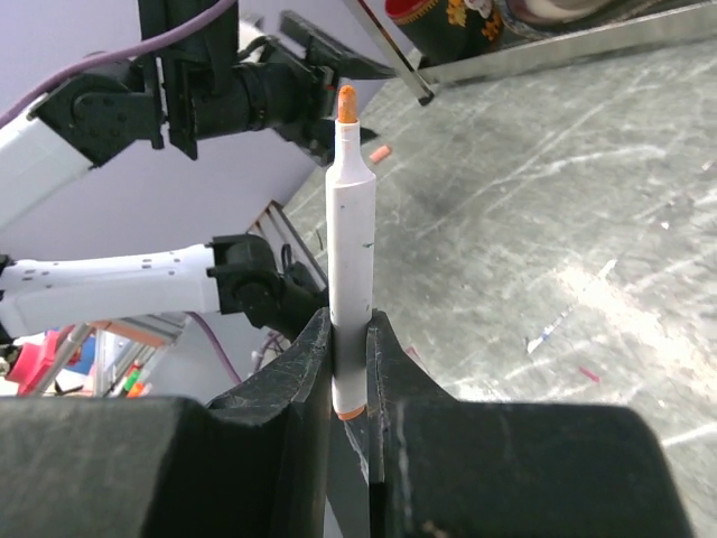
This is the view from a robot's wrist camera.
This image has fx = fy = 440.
In this picture, how far from the camera is the white pen near (350, 281) in metres? A rough figure will do.
Answer:
0.12
Compare the depth of point (361, 284) and the short orange cap near (381, 151); which is closer to the camera?
Answer:
point (361, 284)
Point (521, 325) or point (345, 209): which one is nearer the camera?
Answer:
point (345, 209)
Please report the distance between the lens and point (37, 328). Measure in metres. A rough figure will do.
Answer:
0.42
Could you work out the distance between the white pen near (350, 281) and the short orange cap near (381, 151) in metres? A rough figure will do.
Answer:
0.54
Measure the straight-line distance from point (521, 325) to point (187, 279). Measure in metres. A rough figure will do.
Answer:
0.33
For this image, determine the depth of point (216, 326). Measure in metres. A rough figure will do.
Answer:
0.73
What depth would a depth sensor at the camera report for point (679, 58) in metres? A rough figure will do.
Answer:
0.39
